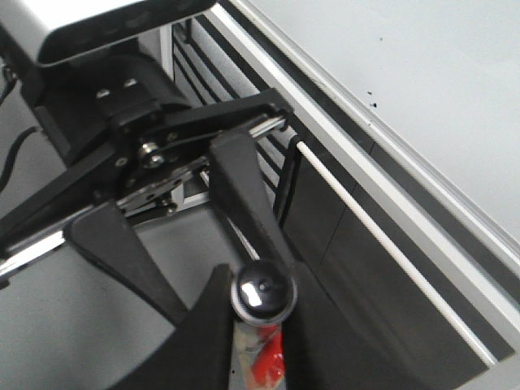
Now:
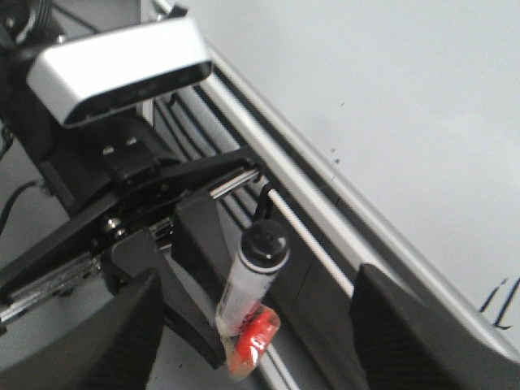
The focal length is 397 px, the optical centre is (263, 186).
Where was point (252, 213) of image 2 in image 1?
[279, 167]
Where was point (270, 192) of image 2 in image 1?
[299, 144]
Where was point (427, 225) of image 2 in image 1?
[479, 169]
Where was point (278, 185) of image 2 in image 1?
[306, 136]
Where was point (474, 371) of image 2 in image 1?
on the gripper
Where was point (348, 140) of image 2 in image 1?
[386, 80]
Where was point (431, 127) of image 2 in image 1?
[488, 55]
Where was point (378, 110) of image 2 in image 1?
[423, 40]
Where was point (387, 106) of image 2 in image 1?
[435, 34]
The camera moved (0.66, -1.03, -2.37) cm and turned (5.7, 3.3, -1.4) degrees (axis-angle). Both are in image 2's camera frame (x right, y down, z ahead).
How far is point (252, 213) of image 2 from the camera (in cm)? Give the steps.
Same point in image 1: (279, 167)
Lens distortion: small
With the camera's turn undone = (279, 167) rotated by (-5.7, -3.3, 1.4) degrees = (256, 207)
Disparity in y = 207 - 213 = -6 px, too small to triangulate
Estimated depth ≈ 56.4 cm
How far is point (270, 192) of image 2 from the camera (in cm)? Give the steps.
Same point in image 1: (299, 144)
Lens distortion: small
With the camera's turn undone = (299, 144) rotated by (-5.7, -3.3, 1.4) degrees = (276, 184)
Disparity in y = 184 - 192 = -8 px, too small to triangulate
Estimated depth ≈ 51.8 cm
